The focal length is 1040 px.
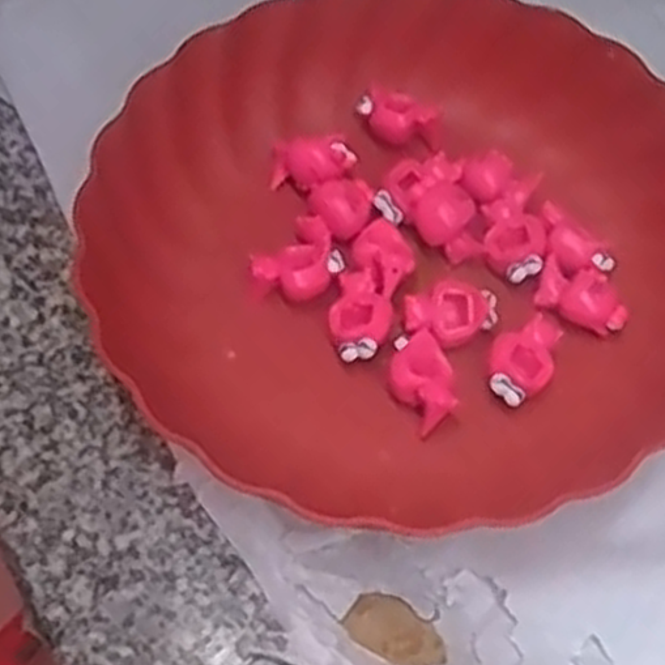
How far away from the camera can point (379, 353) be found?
1.316 feet

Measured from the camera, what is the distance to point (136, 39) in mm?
509

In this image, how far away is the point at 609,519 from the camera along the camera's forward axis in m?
0.369

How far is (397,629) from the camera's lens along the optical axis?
0.360 m

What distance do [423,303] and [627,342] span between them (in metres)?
0.083

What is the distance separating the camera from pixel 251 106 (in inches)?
17.96

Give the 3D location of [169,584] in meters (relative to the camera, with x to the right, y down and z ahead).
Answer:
(-0.059, 0.092, 0.375)

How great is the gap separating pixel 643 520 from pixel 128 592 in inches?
7.42

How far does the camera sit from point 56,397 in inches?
16.27

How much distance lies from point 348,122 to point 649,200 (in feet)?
0.447

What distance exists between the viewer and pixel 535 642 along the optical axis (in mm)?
348

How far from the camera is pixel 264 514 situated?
0.376m

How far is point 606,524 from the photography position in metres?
0.368

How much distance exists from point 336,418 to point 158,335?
7.4cm

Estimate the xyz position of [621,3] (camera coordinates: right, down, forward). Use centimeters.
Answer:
(13.9, -15.6, 50.9)

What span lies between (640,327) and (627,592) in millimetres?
108

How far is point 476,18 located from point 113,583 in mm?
279

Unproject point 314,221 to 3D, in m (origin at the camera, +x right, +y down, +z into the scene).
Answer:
(-0.007, -0.044, 0.427)
